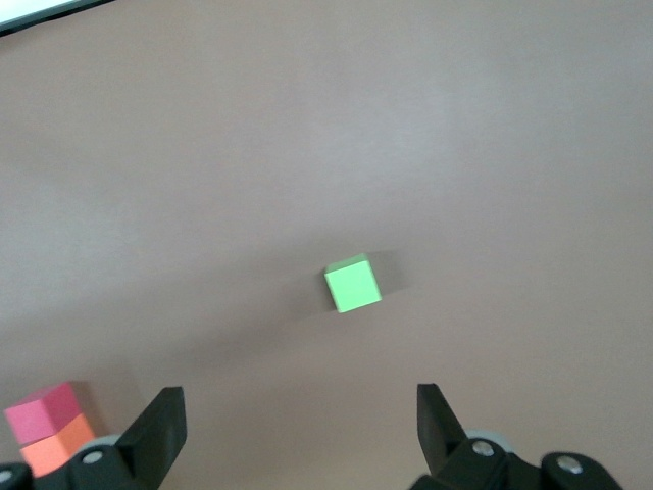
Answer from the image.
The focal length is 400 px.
Operator: Estimate depth: pixel (142, 132). Give it in inches. Round it. Write numbers in words.
Robot: Twenty-three inches
Operator: Find the depth of the green block near (354, 285). Give it in inches. Round it. Write numbers in words.
Robot: Twenty-one inches
Operator: What distance is pixel (544, 273) from the camera at? Give it in inches. Round it. Write numbers in words.
Robot: Twenty-three inches
Operator: How far is the green block near (354, 285) located from the red block near (41, 413)? Give it in inches. Round it. Write numbers in words.
Robot: Twenty inches
